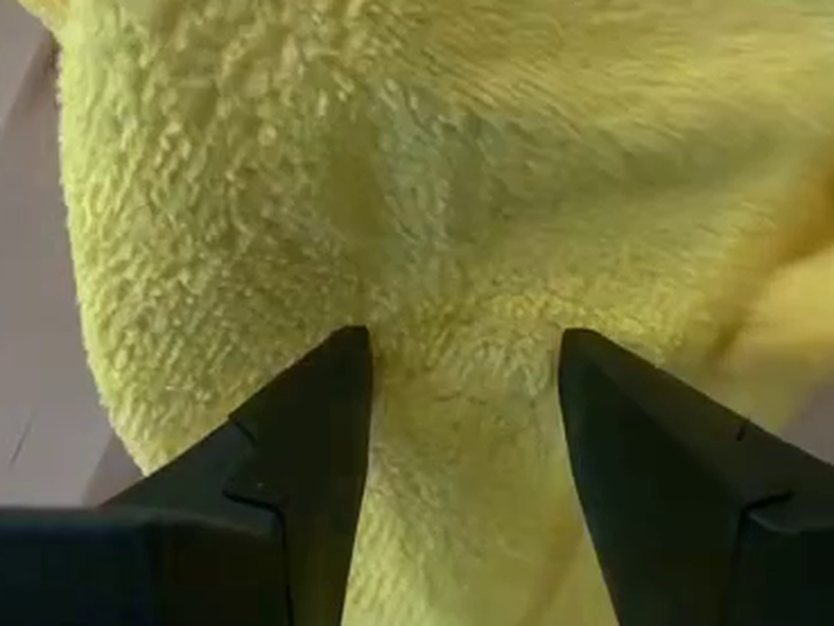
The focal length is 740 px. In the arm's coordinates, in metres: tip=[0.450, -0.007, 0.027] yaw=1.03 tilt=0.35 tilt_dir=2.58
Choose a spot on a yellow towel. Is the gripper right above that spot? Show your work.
Yellow towel: pixel (652, 84)
Where the gripper would land: (472, 362)
Offset right in the picture ≈ 0.026 m
Offset up in the picture ≈ 0.042 m
Picture right, in the arm's axes = (cos(yaw), sin(yaw)) = (cos(1.03), sin(1.03)) = (0.515, 0.857)
Picture up, in the arm's axes = (-sin(yaw), cos(yaw)) = (-0.857, 0.515)
Move = offset right · picture right + offset up · picture up = 0.026 · (0.515, 0.857) + 0.042 · (-0.857, 0.515) = (-0.023, 0.044) m
Target = tip + move = (0.450, -0.007) + (-0.023, 0.044) = (0.427, 0.037) m
Distance to move = √((-0.023)² + 0.044²) = 0.050 m
Lined up (within 0.02 m)? 0.050 ≥ 0.02, so no
